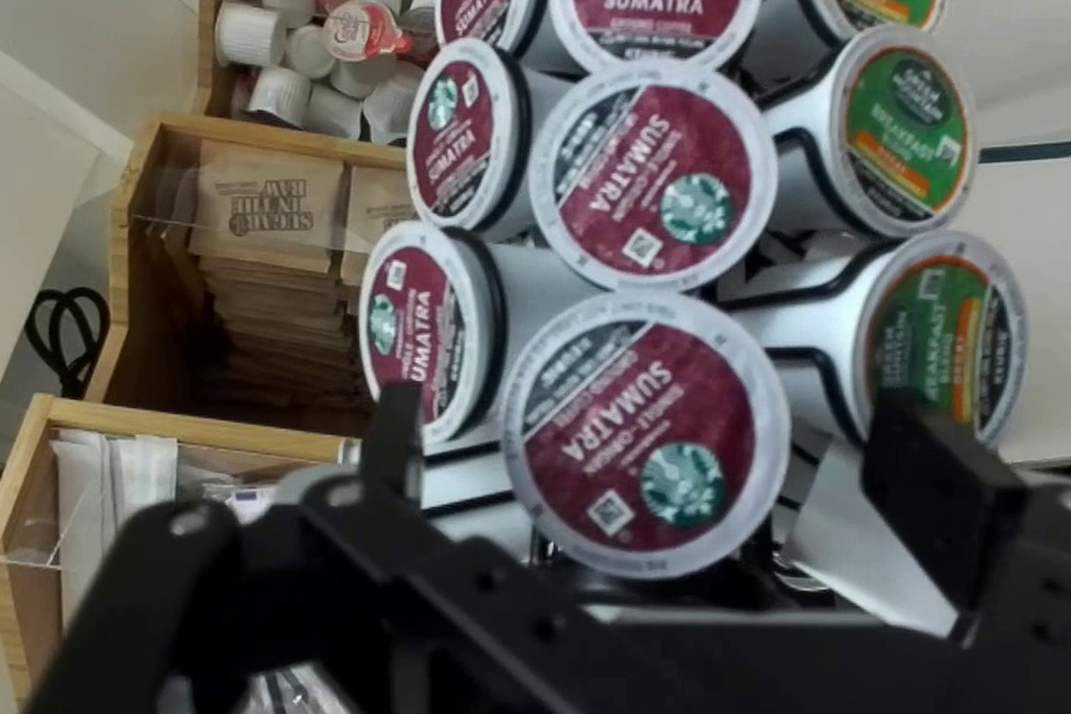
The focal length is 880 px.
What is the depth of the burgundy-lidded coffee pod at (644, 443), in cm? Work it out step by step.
Real size ≈ 5.1 cm
Edge pixels: (644, 292), (644, 579)
Size in the image = 579 - 292 = 287 px
Depth = focal length × real size / size in the image = 880 × 5.1 / 287 = 15.6 cm
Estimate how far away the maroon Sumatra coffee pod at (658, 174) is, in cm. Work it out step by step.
Real size ≈ 4.7 cm
Edge pixels: (529, 172), (777, 177)
Size in the image = √((777 - 529)² + (177 - 172)²) = 248 px
Depth = focal length × real size / size in the image = 880 × 4.7 / 248 = 16.7 cm
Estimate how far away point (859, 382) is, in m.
0.161
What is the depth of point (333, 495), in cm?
11.9
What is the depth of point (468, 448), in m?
0.180
